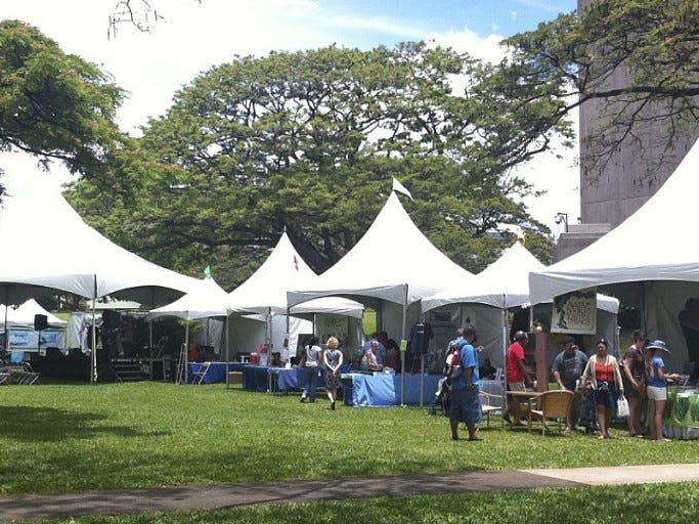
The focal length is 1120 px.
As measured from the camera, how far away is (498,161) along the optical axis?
2721cm

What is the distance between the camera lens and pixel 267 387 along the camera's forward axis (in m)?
26.7

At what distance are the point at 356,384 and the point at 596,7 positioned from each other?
8.40 metres

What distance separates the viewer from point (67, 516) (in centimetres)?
842

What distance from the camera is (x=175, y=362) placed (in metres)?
33.5

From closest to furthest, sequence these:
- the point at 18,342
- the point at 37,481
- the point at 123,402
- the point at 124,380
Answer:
1. the point at 37,481
2. the point at 123,402
3. the point at 124,380
4. the point at 18,342

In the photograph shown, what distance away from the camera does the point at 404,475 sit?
36.5 ft

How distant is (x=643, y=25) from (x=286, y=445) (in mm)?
10887

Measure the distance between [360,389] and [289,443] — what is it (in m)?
7.69

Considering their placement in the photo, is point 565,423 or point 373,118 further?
point 373,118

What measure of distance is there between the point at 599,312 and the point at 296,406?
619 centimetres

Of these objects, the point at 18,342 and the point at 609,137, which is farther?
the point at 18,342

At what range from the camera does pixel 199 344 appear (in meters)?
38.0

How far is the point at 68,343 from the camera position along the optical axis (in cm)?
4489

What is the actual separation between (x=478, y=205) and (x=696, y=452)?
29.1 metres

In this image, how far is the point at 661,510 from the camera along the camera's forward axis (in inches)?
355

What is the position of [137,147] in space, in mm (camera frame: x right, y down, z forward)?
(-3971, -2139, 20835)

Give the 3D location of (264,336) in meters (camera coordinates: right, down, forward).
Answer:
(-2.80, 2.45, 36.77)

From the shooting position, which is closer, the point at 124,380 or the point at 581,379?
the point at 581,379

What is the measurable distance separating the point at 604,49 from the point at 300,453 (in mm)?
12698

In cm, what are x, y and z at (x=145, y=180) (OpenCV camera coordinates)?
(-373, -149, 2037)

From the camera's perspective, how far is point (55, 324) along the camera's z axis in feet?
151

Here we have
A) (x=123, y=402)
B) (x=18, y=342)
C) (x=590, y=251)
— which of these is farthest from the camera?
(x=18, y=342)
